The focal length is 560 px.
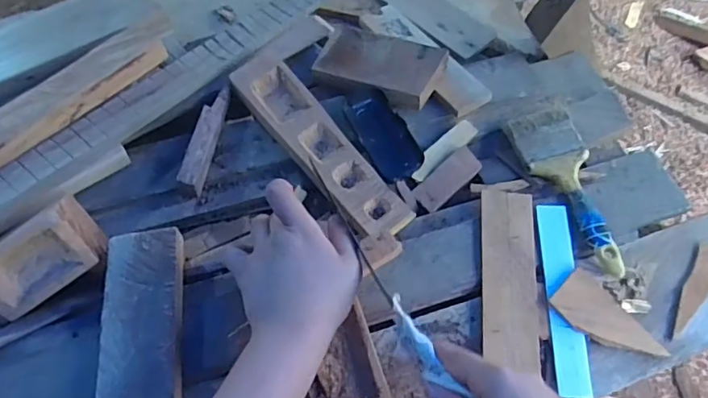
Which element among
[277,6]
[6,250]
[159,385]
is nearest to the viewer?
[159,385]

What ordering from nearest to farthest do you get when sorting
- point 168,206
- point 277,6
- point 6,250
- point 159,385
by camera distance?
point 159,385 → point 6,250 → point 168,206 → point 277,6

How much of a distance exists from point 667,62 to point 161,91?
1.605 meters

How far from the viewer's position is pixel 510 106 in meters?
0.654

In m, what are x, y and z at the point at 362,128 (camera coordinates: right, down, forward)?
(0.009, -0.079, 0.621)

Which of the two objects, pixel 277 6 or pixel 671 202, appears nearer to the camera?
pixel 671 202

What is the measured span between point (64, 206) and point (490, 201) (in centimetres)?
41.5

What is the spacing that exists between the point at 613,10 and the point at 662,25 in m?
0.155

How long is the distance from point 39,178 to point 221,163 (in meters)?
0.174

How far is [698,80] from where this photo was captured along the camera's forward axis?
1.637m

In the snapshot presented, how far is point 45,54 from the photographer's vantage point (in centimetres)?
66.0

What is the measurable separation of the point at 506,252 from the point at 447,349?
197 mm

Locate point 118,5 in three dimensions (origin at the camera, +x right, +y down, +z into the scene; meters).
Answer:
(-0.299, -0.247, 0.709)

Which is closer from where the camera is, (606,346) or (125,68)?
(606,346)

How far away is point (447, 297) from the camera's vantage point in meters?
0.536

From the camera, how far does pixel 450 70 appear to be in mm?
660

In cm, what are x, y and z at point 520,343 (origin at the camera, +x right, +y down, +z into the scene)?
(15.3, 13.3, 51.1)

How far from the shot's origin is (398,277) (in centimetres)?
54.0

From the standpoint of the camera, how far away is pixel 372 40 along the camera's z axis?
670 mm

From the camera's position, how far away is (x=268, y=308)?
1.370ft

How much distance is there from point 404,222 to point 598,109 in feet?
0.948

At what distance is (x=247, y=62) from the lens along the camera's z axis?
63.8 centimetres

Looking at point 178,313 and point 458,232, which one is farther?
point 458,232
